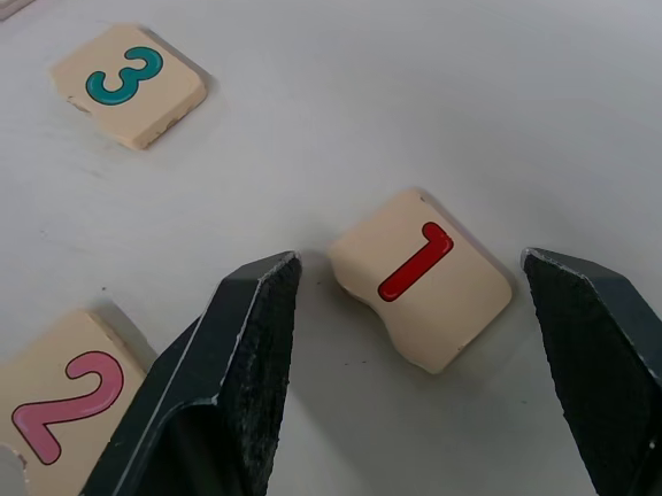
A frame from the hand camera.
In camera coordinates, the pale puzzle board at <405, 262> has a depth of 10.2 cm.
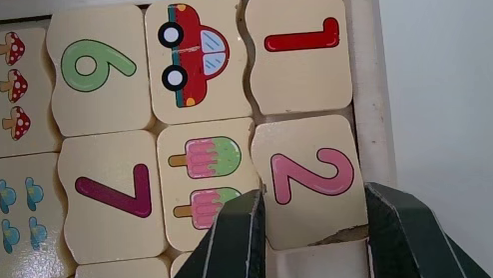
In camera coordinates, the pale wooden tile at <97, 47> has a depth of 11.2 cm.
